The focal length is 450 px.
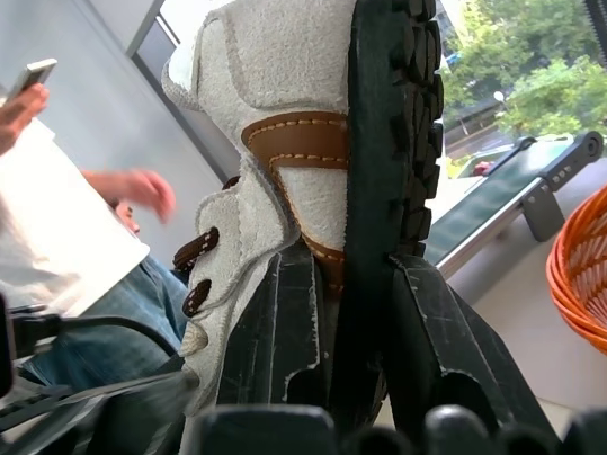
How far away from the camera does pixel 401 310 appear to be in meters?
0.077

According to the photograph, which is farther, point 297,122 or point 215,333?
point 215,333

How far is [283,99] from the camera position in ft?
0.288

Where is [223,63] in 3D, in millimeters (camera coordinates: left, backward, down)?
(16, -94, -34)

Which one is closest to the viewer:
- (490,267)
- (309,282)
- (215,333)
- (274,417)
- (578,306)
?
(274,417)

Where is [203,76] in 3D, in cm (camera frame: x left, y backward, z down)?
(2.2, -9.9, -3.3)

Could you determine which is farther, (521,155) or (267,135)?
(521,155)

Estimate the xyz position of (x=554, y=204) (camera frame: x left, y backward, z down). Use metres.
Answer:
(-0.293, -0.511, -0.027)

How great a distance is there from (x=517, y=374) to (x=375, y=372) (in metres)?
0.031

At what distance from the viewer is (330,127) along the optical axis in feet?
0.283

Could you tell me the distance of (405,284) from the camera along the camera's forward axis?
78 mm

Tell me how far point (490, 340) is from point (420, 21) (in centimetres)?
6.2

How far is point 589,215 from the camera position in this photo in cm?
40.2

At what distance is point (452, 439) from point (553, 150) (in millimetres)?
592

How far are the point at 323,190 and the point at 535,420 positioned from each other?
0.052 metres

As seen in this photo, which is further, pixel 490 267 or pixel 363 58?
pixel 490 267

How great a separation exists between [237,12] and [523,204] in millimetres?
490

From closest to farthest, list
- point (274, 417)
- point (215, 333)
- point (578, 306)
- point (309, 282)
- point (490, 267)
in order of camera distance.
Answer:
1. point (274, 417)
2. point (309, 282)
3. point (215, 333)
4. point (578, 306)
5. point (490, 267)

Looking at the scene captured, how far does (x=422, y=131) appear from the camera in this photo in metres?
0.090

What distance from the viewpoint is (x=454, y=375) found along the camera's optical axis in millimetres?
61

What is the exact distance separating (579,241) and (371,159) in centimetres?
38.5

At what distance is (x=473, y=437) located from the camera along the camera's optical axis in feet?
0.175

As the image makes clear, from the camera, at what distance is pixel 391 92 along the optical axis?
82 mm
